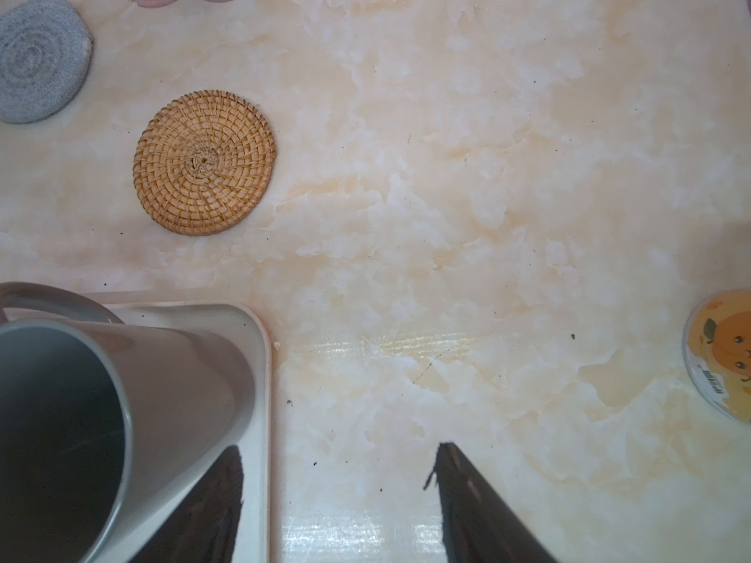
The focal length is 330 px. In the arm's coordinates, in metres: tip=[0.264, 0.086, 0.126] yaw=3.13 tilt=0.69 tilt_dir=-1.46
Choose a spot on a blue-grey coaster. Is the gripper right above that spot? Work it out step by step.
Blue-grey coaster: pixel (31, 68)
Going straight down, the gripper lands at: (352, 401)
Offset right in the picture ≈ -0.262 m
Offset up in the picture ≈ 0.243 m
Picture right, in the arm's axes = (cos(yaw), sin(yaw)) = (cos(3.13), sin(3.13)) = (-1.000, 0.012)
Picture up, in the arm's axes = (-sin(yaw), cos(yaw)) = (-0.012, -1.000)
Move = offset right · picture right + offset up · picture up = -0.262 · (-1.000, 0.012) + 0.243 · (-0.012, -1.000) = (0.259, -0.246) m
New position = tip + move = (0.264, 0.086) + (0.259, -0.246) = (0.523, -0.160) m
Distance to move = √(0.259² + (-0.246)²) = 0.357 m
Lined up (within 0.02 m)? 0.357 ≥ 0.02, so no
